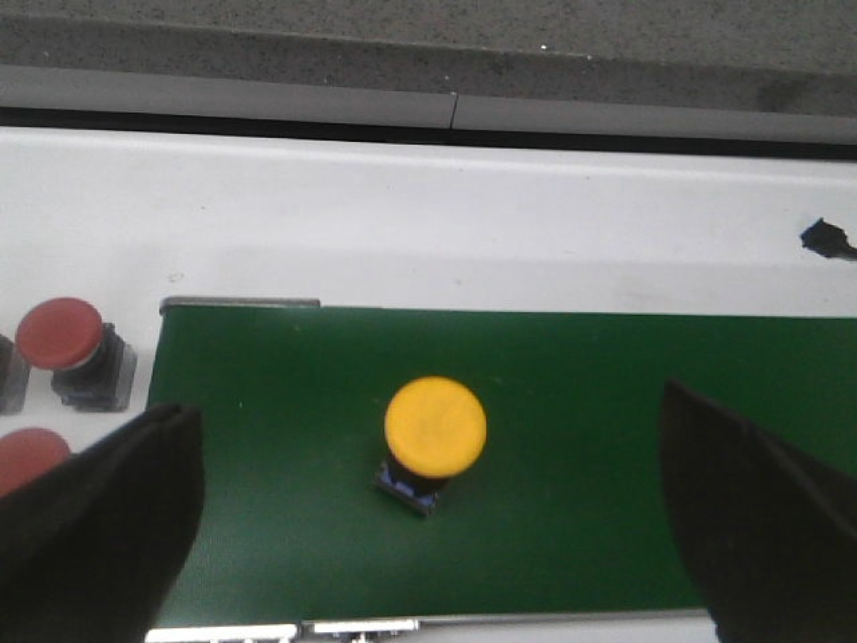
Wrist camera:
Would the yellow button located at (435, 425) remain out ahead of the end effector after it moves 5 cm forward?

Yes.

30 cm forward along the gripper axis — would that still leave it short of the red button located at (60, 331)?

No.

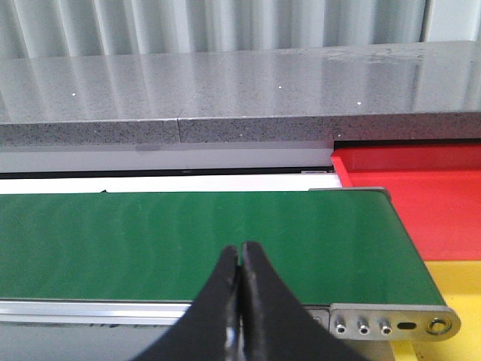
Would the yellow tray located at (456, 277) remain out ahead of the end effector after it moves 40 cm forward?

No.

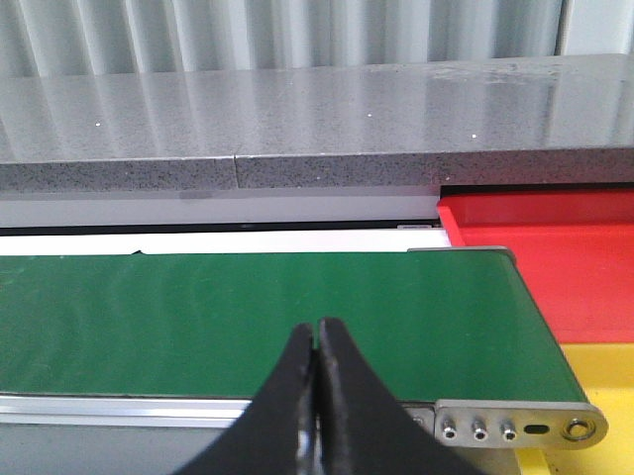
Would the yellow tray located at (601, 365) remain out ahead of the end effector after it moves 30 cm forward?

No.

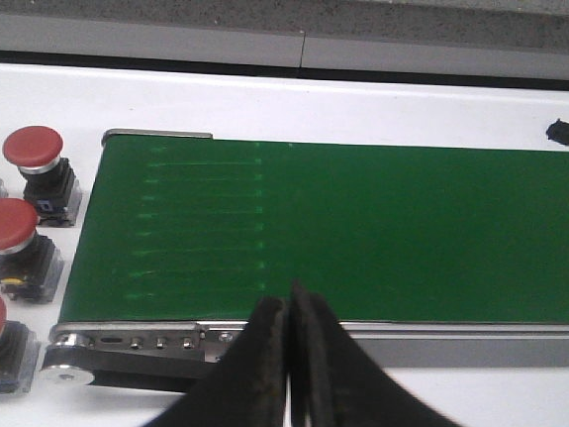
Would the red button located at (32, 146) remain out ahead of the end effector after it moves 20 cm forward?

Yes.

